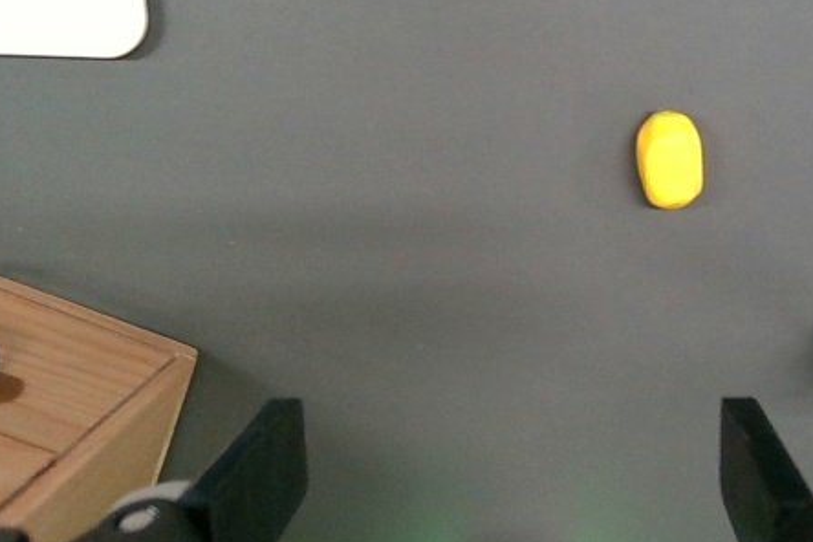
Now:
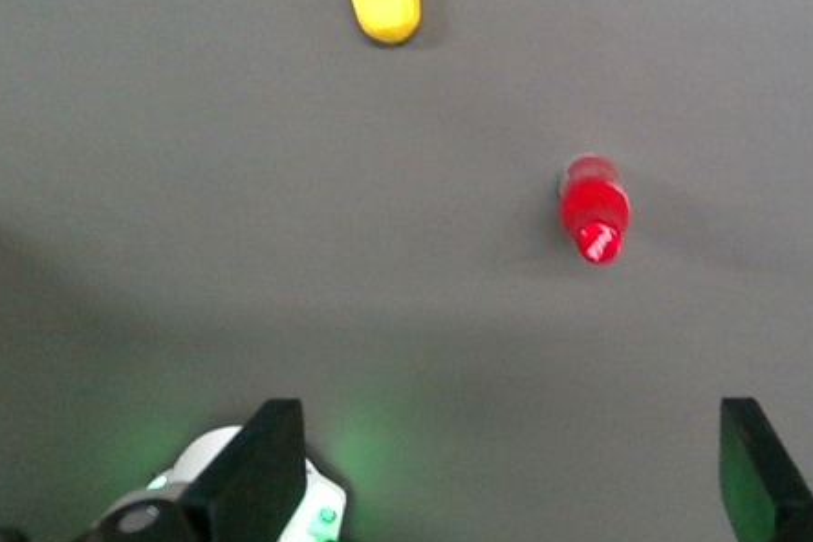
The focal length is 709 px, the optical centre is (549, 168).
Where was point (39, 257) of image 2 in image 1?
[307, 411]
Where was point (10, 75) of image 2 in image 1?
[281, 244]
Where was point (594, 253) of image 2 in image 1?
out of view
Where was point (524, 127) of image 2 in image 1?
[793, 277]
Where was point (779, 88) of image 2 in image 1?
out of view
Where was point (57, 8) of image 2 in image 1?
[330, 178]
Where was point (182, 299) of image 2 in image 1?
[448, 445]
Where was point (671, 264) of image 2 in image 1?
out of view
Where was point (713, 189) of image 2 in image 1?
out of view
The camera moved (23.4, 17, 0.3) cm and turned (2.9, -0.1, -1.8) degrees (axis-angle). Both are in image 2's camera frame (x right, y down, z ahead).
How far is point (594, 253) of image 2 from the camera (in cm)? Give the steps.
In image 1: out of view, so can't triangulate
Depth ≈ 43.7 cm
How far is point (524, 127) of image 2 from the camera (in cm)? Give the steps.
In image 1: (793, 277)
Lens distortion: small
Corrected for the turn = (793, 277) rotated by (-2.9, 0.1, 1.8) degrees = (793, 322)
Parallax in x = 793 - 524 = 269 px
Pixels from centre = 793 - 549 = 244 px
Depth = (focal length × move right - pixels from centre × move ahead) / parallax = (709 × 23.4 - 244 × 0.3) / 269 = (16590.6 - 73.2) / 269 = 16517.4 / 269 = 61.4 cm
